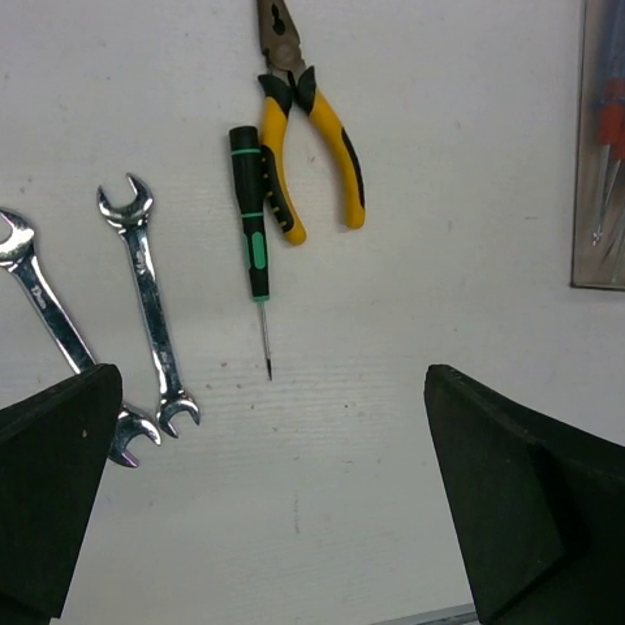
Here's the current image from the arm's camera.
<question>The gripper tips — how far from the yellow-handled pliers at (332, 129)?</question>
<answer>Around 19.4 cm.</answer>
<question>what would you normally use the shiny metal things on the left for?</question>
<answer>They're used for tightening or loosening nuts and bolts.</answer>
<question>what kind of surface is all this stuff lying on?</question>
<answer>A scuffed white flat surface</answer>
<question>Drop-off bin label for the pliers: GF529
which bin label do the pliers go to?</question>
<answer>The pliers go to the bin labelled GF529.</answer>
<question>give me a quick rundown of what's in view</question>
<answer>Two shiny open-ended wrenches are on the left, with a black and green screwdriver and yellow and black pliers near the middle. A clear case with red-handled tools inside is cut off at the right edge. Two dark gripper fingers come in from the lower left and lower right.</answer>
